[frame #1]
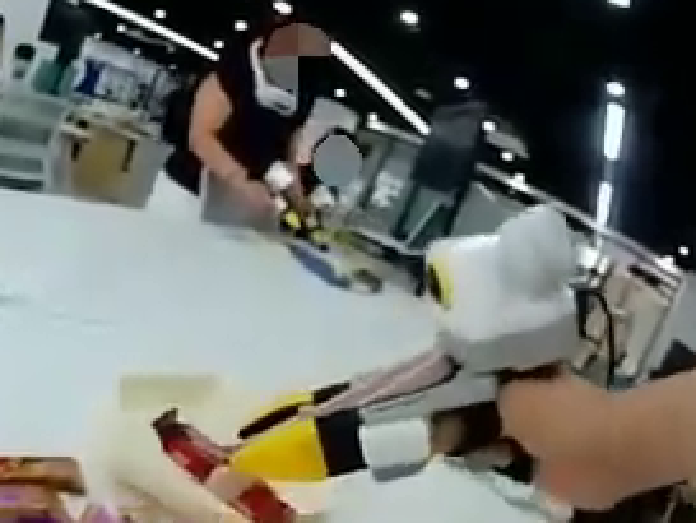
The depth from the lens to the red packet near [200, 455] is 265 mm.
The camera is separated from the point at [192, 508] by 345 mm.
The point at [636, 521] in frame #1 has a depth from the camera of 2221 mm.
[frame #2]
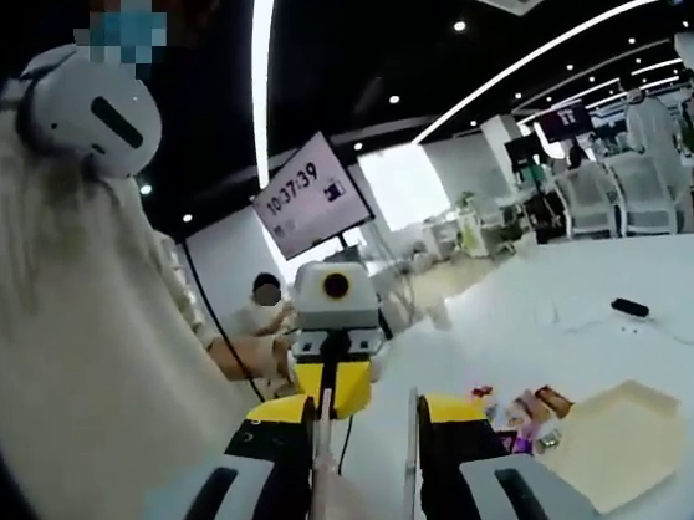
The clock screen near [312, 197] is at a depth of 968 mm.
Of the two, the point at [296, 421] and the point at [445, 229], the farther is the point at [445, 229].
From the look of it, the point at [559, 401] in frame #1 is 245 mm from the camera.
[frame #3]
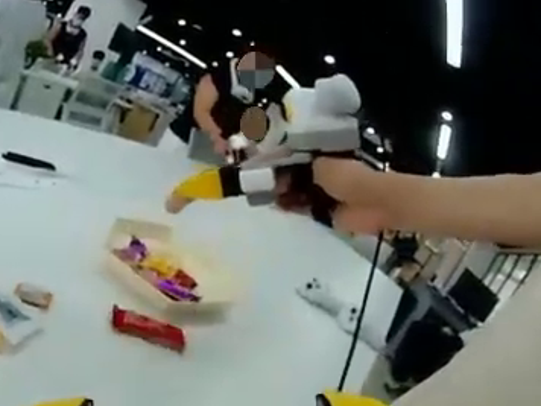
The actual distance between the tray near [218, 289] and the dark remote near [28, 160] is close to 444 mm.
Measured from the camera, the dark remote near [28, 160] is 491 mm away.
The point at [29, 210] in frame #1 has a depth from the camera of 908 mm.
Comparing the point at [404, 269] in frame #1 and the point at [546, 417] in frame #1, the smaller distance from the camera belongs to the point at [546, 417] in frame #1.
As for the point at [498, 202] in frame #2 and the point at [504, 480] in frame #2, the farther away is the point at [498, 202] in frame #2.
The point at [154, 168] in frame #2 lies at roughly 2570 mm from the camera.
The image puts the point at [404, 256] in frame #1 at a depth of 2224 mm.
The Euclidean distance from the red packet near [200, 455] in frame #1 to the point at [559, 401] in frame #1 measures 188 mm.
